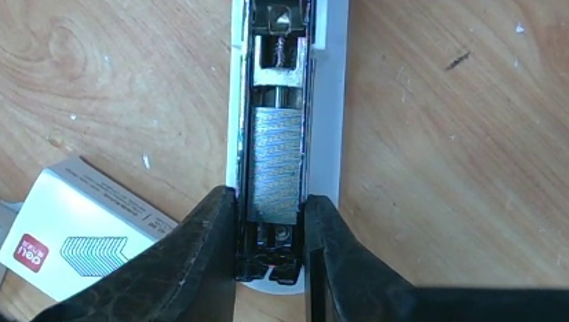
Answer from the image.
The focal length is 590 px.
**Question:** If I'm looking through this camera, how far away is the spot at (174, 124) in inches? Number only.
**Answer:** 6.5

**Question:** What is the distance between the camera and the spot at (251, 160) in inches? Number only.
**Answer:** 5.2

**Question:** Does the spot at (493, 25) or the spot at (283, 2) sit farther from the camera?
**Answer:** spot at (493, 25)

**Question:** I'd like to know which is nearer the camera: the spot at (215, 83) or the spot at (287, 273).
**Answer:** spot at (287, 273)

**Question:** What's the z-distance of the spot at (511, 201) from the camera in inches? Number only.
**Answer:** 6.1

**Question:** Find the real distance, not the image one, between the spot at (174, 124) and the spot at (511, 201). (in inches) Number only.
**Answer:** 3.7

